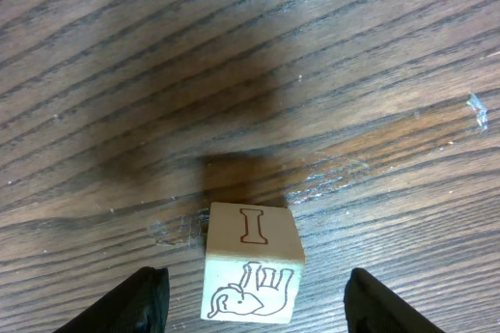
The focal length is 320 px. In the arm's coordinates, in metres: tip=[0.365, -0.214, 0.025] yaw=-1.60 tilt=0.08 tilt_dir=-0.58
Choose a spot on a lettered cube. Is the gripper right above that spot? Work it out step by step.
Lettered cube: at (250, 261)
Spot straight below the gripper: (243, 284)
Offset right in the image ≈ 0.002 m
Offset up in the image ≈ 0.009 m
Image right, in the arm's axes = (cos(yaw), sin(yaw)) = (cos(-1.60), sin(-1.60)) = (-0.029, -1.000)
Image up, in the arm's axes = (-sin(yaw), cos(yaw)) = (1.000, -0.029)
Move = offset right × image right + offset up × image up = 0.002 × (-0.029, -1.000) + 0.009 × (1.000, -0.029) = (0.009, -0.002) m
Target = tip + move = (0.365, -0.214) + (0.009, -0.002) = (0.374, -0.216) m
Length of the move = √(0.009² + (-0.002)²) = 0.009 m
Lined up (within 0.02 m)? 0.009 < 0.02, so yes
